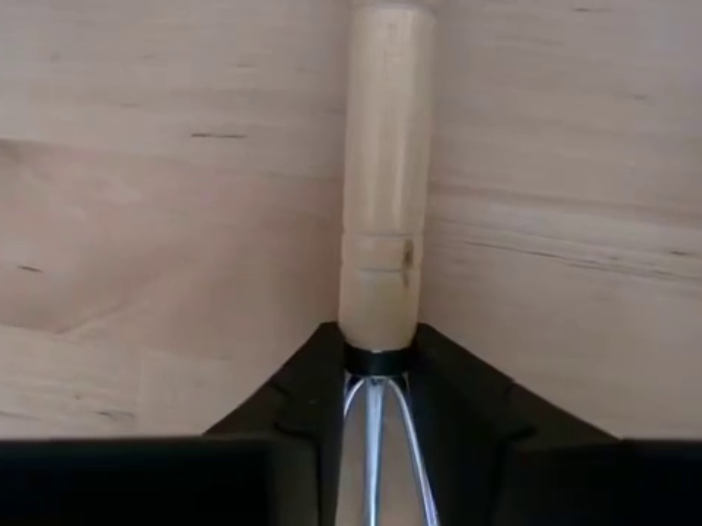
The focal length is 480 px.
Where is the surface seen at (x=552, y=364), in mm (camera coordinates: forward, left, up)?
(110, -46, -23)

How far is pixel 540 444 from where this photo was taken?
0.06 m

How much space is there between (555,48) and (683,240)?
51 millimetres

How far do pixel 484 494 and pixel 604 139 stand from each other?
8.1cm

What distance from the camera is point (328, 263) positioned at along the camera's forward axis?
110 millimetres

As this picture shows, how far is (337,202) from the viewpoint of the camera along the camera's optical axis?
10.8 cm

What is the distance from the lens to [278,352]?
11.3cm

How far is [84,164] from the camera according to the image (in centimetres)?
11.0

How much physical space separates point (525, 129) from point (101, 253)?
10.2 cm

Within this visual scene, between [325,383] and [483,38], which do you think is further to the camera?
[483,38]

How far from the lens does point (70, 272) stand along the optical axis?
113 millimetres

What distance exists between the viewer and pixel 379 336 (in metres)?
0.10

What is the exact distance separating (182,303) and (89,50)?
62 mm

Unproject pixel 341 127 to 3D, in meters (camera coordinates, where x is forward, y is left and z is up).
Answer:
(0.107, 0.002, 0.030)

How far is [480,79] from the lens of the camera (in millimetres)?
104

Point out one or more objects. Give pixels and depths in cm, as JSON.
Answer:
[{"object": "pale wooden handle", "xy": [385, 176], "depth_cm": 9.2}]

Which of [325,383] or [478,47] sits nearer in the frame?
[325,383]
